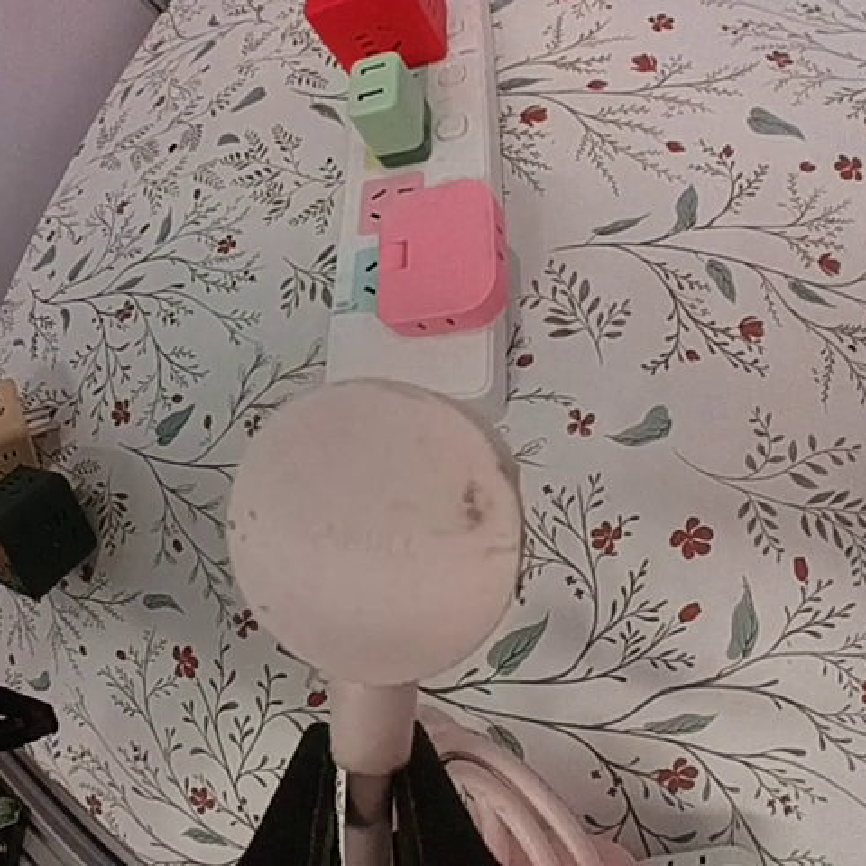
Q: From the camera's perspective, if the gripper moves sideways to knock the power strip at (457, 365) aside, is the gripper side closest to the power strip its left or right?
A: Right.
Q: A scan reads the image's pixels row by row starting from the bottom. Which does it reach first, the red cube at (358, 27) or the power strip?
A: The power strip.
